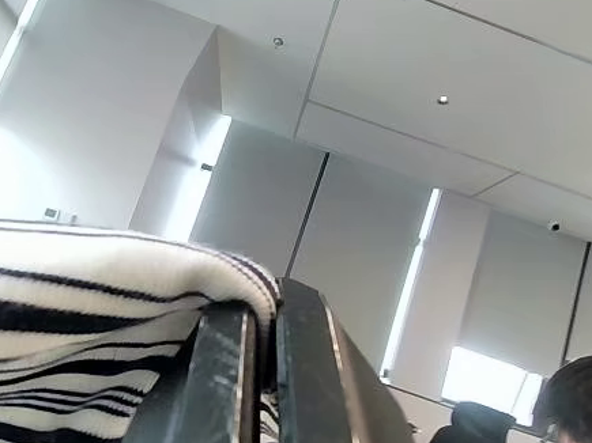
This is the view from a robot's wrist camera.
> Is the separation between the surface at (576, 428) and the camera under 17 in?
No.
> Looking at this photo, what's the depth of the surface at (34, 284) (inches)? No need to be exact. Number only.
3
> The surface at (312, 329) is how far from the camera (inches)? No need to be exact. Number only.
3
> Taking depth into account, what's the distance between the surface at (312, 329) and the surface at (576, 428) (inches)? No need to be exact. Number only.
26
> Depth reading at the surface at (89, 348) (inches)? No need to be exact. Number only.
3
